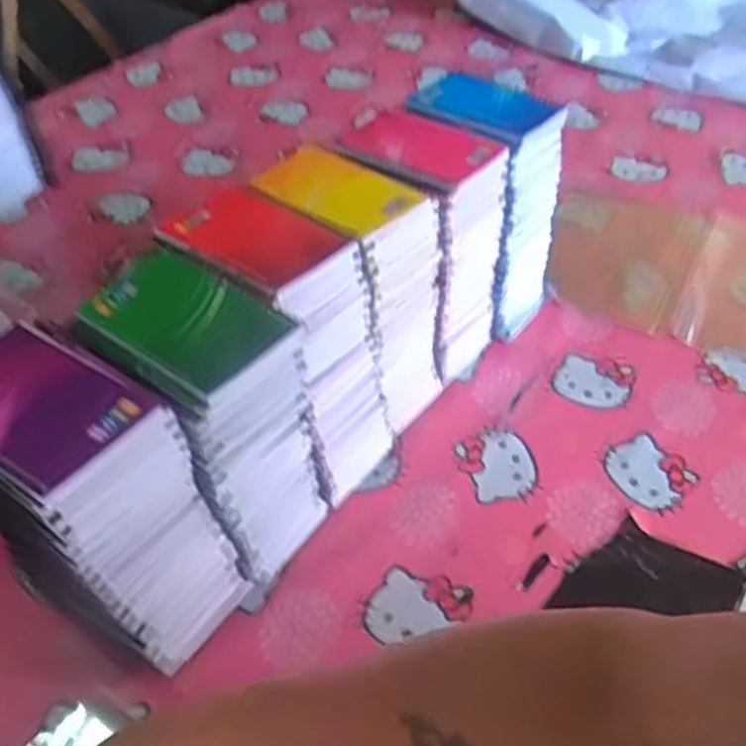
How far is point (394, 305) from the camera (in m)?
0.651
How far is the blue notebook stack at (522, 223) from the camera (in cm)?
79.5
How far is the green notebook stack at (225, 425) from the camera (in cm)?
58.3
